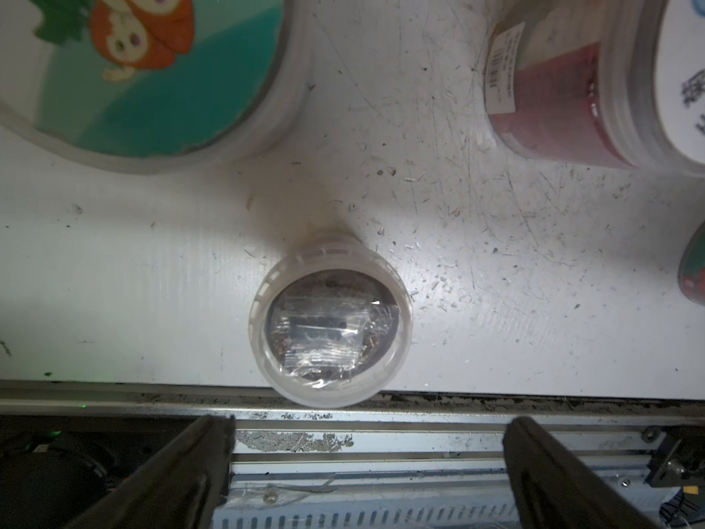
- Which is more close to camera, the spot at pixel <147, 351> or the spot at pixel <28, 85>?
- Measured from the camera, the closer of the spot at pixel <147, 351> and the spot at pixel <28, 85> is the spot at pixel <28, 85>.
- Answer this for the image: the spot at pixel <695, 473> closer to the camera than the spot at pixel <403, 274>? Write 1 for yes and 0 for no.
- 0
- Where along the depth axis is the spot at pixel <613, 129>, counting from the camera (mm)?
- From where the picture was taken, the spot at pixel <613, 129> is about 96 mm away.
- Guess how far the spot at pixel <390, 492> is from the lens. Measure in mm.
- In this image, the depth of the spot at pixel <390, 492> is roughly 255 mm.
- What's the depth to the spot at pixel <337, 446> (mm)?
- The estimated depth of the spot at pixel <337, 446> from the camera is 230 mm.
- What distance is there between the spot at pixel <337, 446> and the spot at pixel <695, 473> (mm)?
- The Euclidean distance from the spot at pixel <337, 446> to the spot at pixel <695, 473> measures 382 mm.
